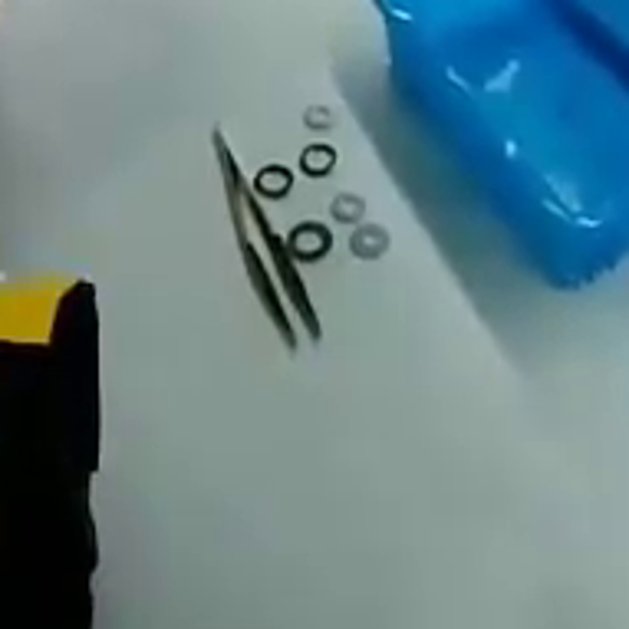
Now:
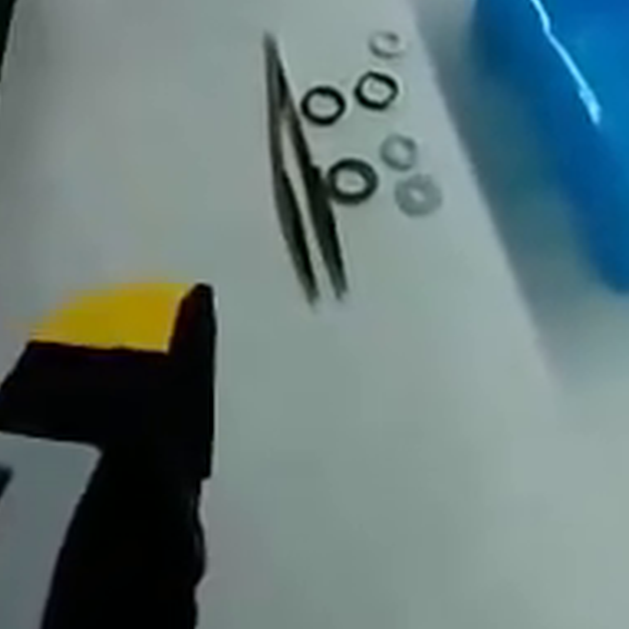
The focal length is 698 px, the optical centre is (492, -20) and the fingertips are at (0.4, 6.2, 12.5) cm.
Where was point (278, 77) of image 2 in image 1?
[229, 164]
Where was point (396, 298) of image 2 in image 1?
[363, 333]
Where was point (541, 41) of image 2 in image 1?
[450, 86]
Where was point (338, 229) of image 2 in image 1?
[305, 284]
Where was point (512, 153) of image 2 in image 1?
[445, 188]
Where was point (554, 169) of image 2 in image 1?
[483, 194]
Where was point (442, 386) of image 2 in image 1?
[418, 401]
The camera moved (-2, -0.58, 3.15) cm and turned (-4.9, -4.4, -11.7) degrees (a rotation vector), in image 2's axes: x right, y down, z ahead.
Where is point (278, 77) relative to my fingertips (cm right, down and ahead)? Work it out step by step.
In image 1: (229, 164)
Lens distortion: too large to triangulate
Depth: about 27.2 cm
Right of the camera: about -8.7 cm
Down from the camera: about 3.9 cm
From the fingertips = (right, down, depth) - fingertips = (-8.7, 3.9, 27.2) - (0.4, 6.2, 12.5) = (-9.1, -2.3, 14.7) cm
Between the fingers? no
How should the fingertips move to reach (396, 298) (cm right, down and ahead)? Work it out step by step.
In image 1: (363, 333)
Lens distortion: too large to triangulate
Depth: about 20.9 cm
Right of the camera: about -3.1 cm
Down from the camera: about 10.3 cm
From the fingertips = (right, down, depth) - fingertips = (-3.1, 10.3, 20.9) - (0.4, 6.2, 12.5) = (-3.5, 4.1, 8.4) cm
Between the fingers? no
